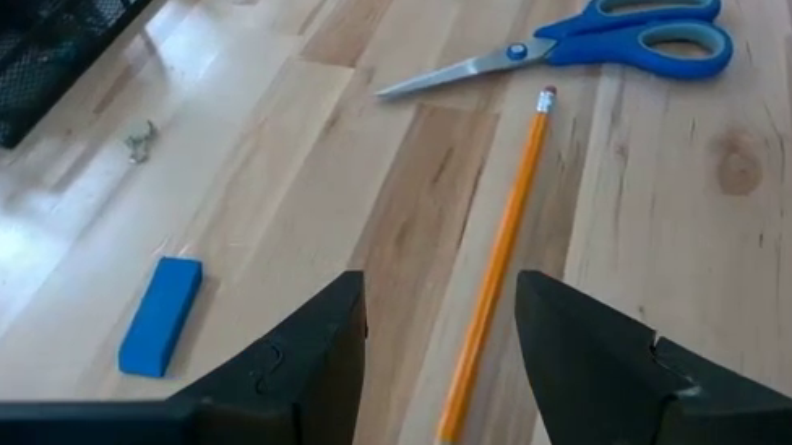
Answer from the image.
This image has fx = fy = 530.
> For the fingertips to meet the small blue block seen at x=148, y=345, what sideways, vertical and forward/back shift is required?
left: 11.4 cm, then down: 7.1 cm, then forward: 8.4 cm
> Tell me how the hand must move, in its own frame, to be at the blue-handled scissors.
right: 9.9 cm, then up: 4.5 cm, then forward: 19.5 cm
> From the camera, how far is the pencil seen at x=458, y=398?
18.9 cm
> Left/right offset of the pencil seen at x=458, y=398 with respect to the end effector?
right: 1.0 cm
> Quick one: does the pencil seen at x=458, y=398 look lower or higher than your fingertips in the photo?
lower
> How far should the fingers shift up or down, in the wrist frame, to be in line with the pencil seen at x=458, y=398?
down: 7.4 cm
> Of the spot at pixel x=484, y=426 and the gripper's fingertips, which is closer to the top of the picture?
the gripper's fingertips
